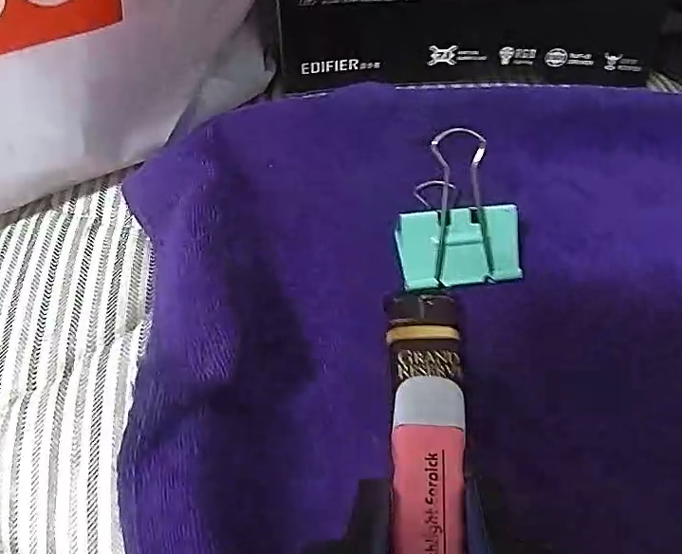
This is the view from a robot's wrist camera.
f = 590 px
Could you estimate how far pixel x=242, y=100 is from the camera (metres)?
0.274
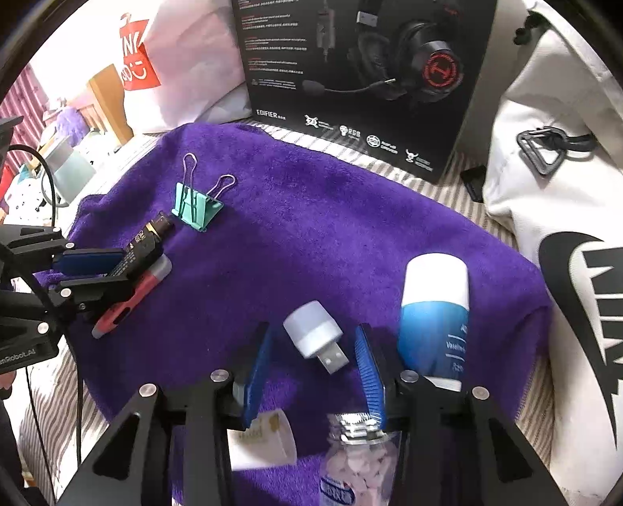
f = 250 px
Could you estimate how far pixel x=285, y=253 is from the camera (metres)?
0.153
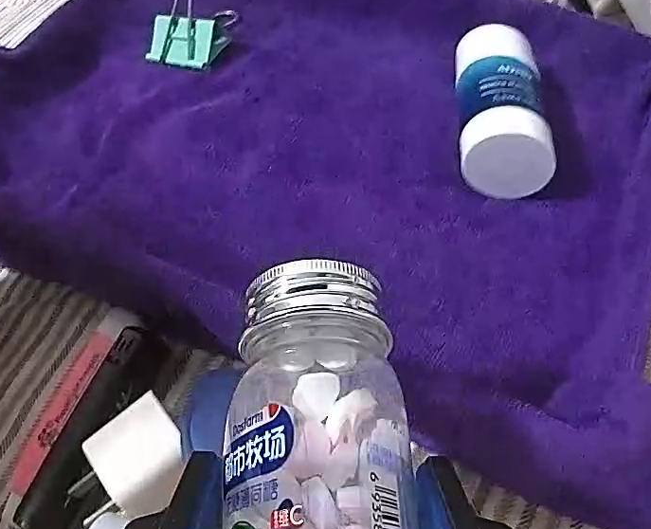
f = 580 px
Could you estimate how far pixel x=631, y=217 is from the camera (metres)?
0.186
